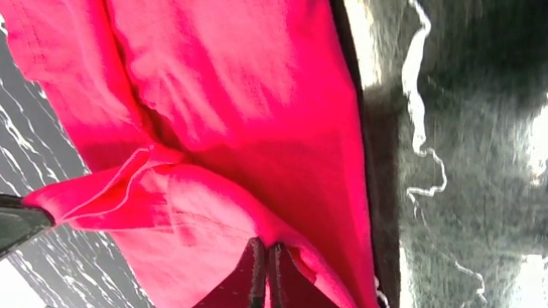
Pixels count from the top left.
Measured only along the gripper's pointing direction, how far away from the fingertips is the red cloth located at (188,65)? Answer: around 7.9 cm
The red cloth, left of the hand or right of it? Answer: left
